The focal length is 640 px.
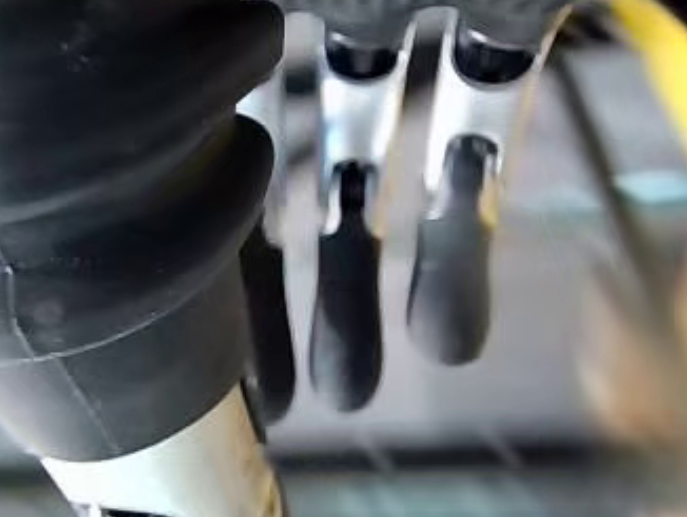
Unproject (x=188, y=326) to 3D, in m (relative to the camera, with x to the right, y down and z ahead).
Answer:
(-0.020, 0.009, 0.082)

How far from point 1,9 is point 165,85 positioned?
1.6cm

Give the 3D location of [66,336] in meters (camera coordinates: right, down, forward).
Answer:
(-0.030, 0.009, 0.066)

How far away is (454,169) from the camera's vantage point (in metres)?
0.151

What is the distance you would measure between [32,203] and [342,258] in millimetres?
102

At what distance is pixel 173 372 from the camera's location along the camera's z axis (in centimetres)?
8.4

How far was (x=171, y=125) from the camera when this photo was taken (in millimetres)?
61

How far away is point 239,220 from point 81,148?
25 mm

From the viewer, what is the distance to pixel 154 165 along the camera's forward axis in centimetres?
6.2

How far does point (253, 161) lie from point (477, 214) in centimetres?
8.5

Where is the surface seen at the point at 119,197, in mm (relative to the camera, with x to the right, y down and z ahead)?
(-23, -6, 63)

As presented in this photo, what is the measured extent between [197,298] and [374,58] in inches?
2.71

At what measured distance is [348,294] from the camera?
6.15 inches

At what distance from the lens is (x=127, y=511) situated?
9.3 centimetres

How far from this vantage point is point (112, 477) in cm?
8.6

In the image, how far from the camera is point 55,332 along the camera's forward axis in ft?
0.213

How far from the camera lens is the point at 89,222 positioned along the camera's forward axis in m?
0.063
